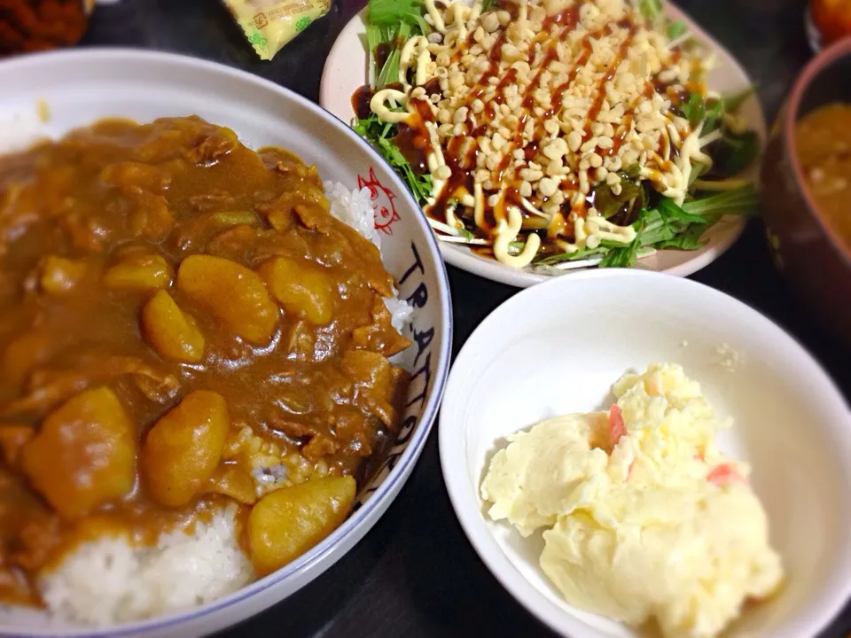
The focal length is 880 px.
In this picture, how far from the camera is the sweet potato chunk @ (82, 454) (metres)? Roughly 0.309 m.
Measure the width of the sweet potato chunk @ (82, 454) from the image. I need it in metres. Roughly 0.037 m.
